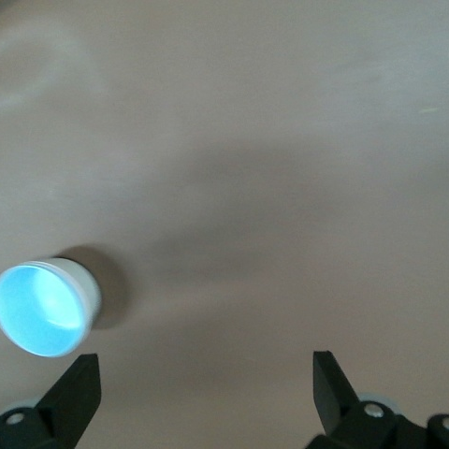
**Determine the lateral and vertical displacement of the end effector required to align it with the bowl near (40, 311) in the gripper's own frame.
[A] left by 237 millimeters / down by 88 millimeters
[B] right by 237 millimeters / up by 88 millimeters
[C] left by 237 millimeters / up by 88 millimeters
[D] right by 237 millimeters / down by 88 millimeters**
A

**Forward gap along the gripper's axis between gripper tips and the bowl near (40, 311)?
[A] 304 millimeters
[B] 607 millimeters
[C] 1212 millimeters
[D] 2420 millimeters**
A

